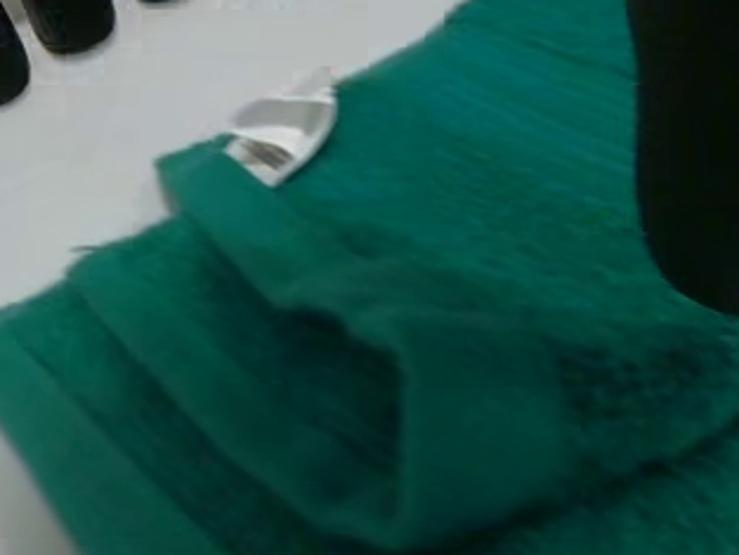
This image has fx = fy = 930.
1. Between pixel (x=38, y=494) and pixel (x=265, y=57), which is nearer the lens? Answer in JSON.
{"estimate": "pixel (x=38, y=494)"}
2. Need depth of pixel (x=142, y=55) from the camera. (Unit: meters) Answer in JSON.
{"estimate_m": 0.546}
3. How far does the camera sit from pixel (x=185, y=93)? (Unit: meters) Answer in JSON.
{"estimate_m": 0.503}
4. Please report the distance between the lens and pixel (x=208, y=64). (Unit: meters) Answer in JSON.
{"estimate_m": 0.519}
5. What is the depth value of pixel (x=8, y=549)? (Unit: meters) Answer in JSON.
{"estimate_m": 0.310}
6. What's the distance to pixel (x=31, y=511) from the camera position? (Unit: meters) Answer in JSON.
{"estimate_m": 0.320}
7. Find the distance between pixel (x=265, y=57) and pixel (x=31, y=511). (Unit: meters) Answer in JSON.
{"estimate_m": 0.284}
